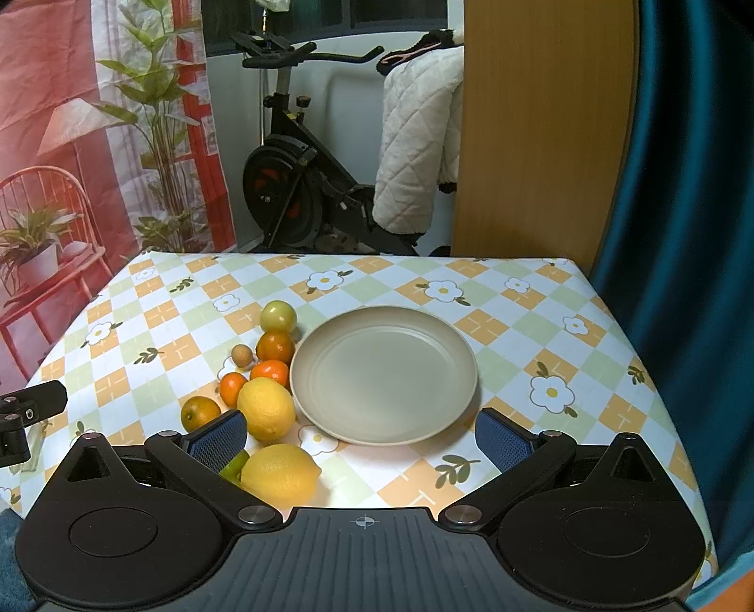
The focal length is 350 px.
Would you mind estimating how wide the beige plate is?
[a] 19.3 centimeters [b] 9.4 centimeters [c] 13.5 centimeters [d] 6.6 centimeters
[a] 19.3 centimeters
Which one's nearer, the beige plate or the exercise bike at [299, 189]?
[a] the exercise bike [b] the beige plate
[b] the beige plate
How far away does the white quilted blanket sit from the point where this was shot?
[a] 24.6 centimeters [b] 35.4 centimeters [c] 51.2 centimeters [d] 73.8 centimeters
[d] 73.8 centimeters
